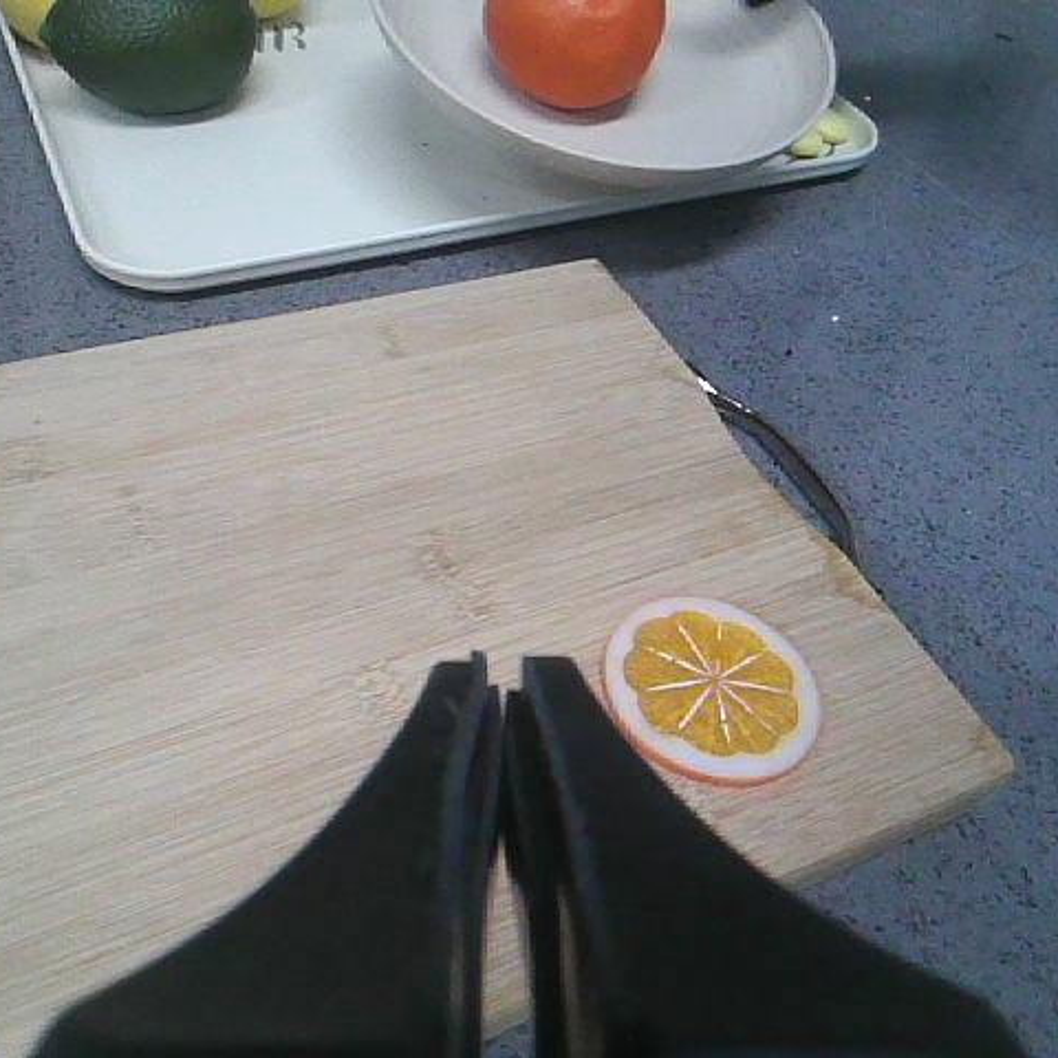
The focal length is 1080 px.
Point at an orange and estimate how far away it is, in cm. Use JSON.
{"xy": [576, 54], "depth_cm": 43.9}
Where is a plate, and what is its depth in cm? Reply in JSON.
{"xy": [737, 82], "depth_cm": 48.0}
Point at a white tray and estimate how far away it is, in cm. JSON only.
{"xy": [331, 166], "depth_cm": 47.5}
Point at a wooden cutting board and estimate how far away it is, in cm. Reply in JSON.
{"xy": [131, 594], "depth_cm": 29.6}
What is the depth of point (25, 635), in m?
0.28
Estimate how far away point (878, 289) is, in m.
0.46
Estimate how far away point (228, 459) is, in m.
0.33
